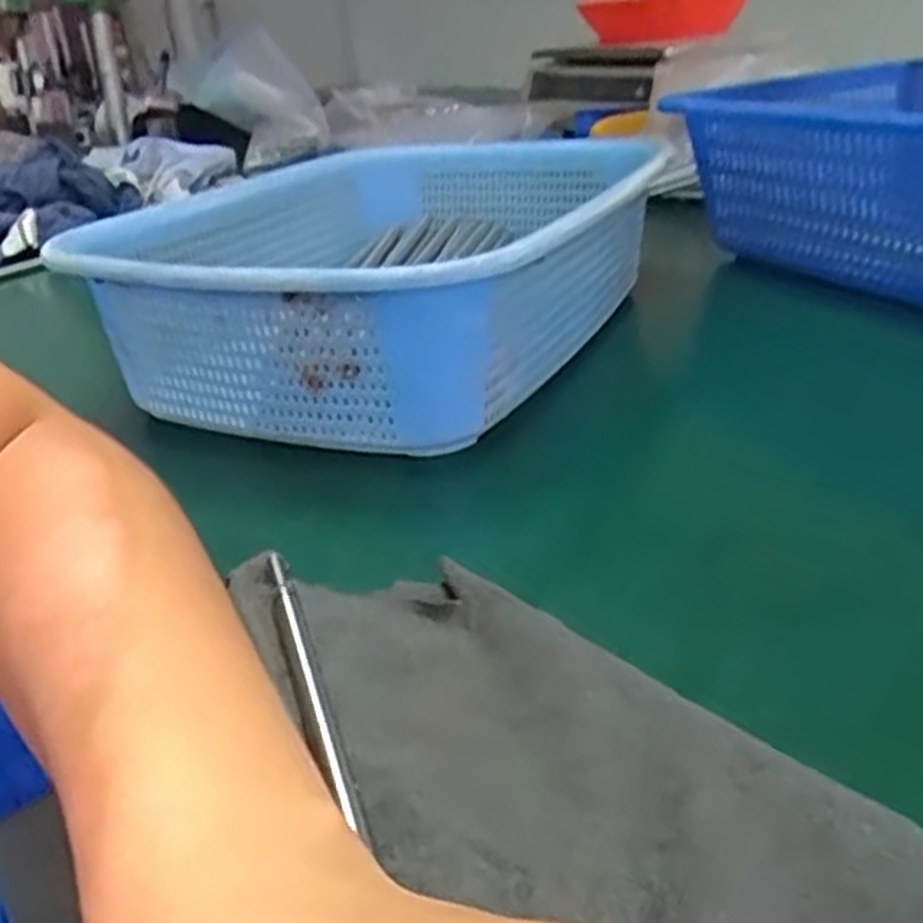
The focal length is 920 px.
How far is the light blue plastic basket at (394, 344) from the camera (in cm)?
51.0
